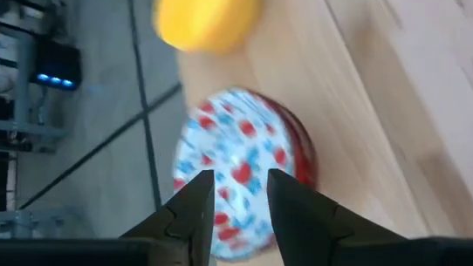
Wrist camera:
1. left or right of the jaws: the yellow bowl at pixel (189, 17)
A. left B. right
A
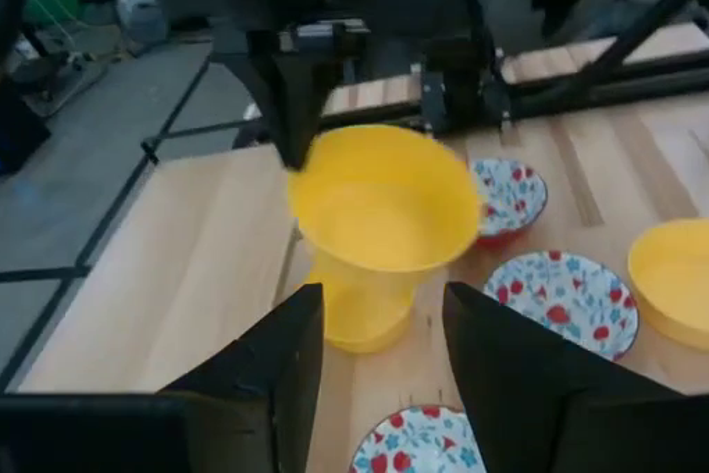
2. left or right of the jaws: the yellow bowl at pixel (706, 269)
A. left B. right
B
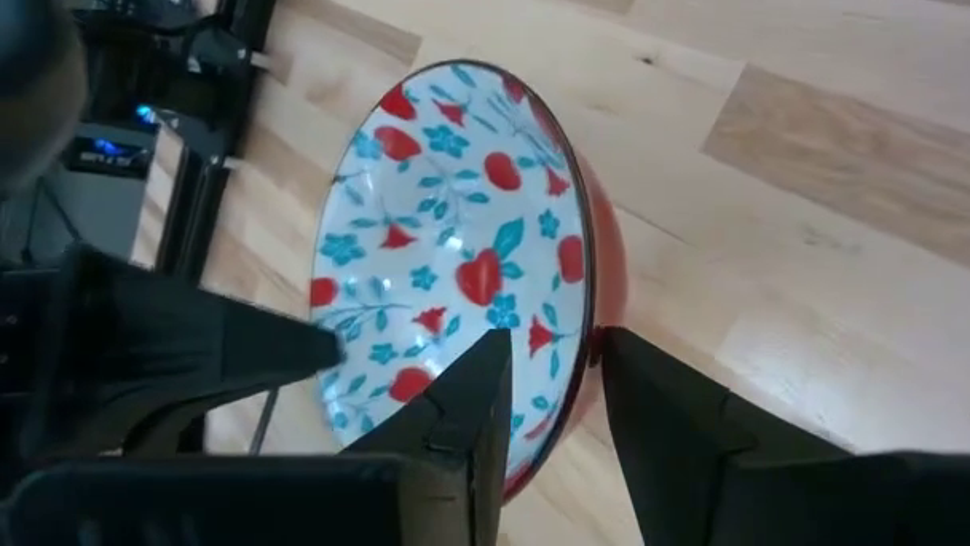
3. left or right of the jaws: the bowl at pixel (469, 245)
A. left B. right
A
